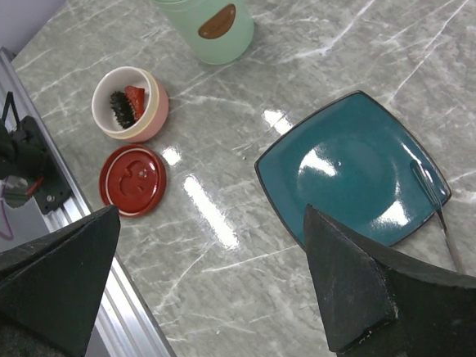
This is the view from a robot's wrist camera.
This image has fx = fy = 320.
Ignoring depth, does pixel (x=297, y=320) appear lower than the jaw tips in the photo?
Yes.
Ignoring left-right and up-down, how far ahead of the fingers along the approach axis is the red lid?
24.8 centimeters.
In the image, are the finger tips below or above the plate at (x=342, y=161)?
Below.
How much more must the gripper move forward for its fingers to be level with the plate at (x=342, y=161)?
19.2 centimeters.
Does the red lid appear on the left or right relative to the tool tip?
Left.
